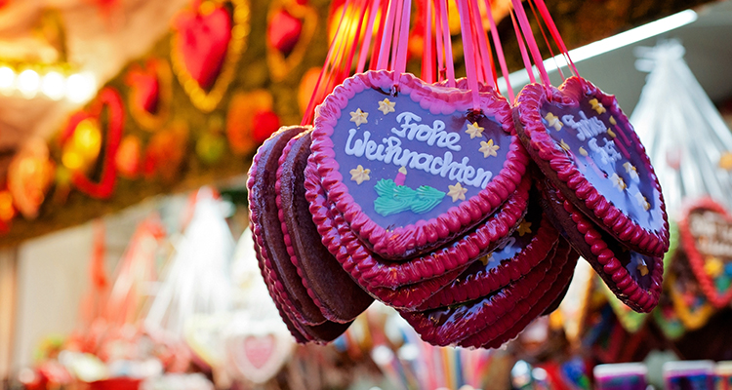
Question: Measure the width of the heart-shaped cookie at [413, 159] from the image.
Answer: ~0.15 metres

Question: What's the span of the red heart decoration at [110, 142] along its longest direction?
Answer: ~0.19 metres

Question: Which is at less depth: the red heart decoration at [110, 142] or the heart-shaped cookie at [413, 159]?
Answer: The heart-shaped cookie

